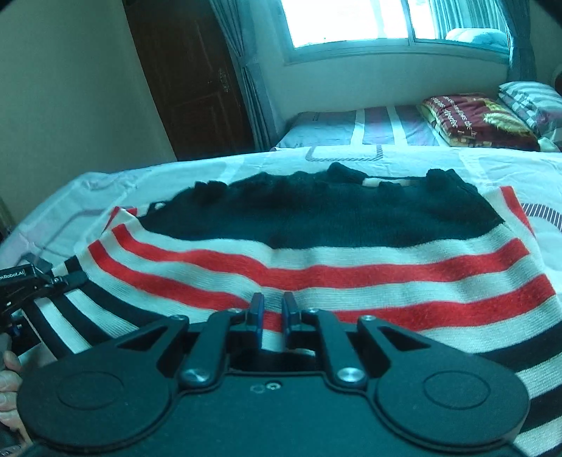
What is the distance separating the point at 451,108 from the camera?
2.993 feet

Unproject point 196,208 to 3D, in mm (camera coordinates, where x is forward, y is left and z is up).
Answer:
(291, 94, 38)

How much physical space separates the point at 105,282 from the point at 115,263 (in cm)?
4.0

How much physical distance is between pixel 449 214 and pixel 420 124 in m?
1.273

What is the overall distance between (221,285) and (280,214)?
0.095 meters

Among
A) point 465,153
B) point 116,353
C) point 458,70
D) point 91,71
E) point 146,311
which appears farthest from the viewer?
point 91,71

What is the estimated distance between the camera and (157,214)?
0.297 metres

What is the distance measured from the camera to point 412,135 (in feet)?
3.402

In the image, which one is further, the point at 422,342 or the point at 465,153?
the point at 465,153

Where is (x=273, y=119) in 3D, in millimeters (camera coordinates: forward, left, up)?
(1579, 30, 795)

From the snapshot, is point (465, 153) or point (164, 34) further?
point (164, 34)

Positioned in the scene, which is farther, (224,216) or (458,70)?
(458,70)

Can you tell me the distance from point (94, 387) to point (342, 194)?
243mm

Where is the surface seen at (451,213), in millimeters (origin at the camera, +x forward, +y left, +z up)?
(186, -148, 24)

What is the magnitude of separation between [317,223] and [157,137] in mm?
2306

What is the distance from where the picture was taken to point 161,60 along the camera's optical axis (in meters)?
1.596

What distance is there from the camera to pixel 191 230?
10.06 inches

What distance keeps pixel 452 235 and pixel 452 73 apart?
1765 mm

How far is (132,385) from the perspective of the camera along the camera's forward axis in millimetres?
50

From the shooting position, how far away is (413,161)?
295mm

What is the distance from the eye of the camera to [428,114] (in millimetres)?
1123

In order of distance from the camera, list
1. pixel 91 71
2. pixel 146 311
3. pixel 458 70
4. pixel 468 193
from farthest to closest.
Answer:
pixel 91 71, pixel 458 70, pixel 468 193, pixel 146 311

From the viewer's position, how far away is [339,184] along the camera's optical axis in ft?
0.880
